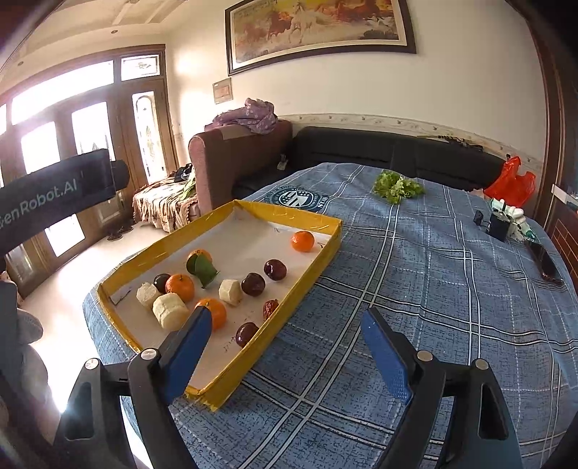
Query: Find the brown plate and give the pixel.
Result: not visible
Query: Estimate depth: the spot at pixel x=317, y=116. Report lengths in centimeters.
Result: 168.7
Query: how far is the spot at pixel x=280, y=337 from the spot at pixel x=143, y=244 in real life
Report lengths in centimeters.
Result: 227.1
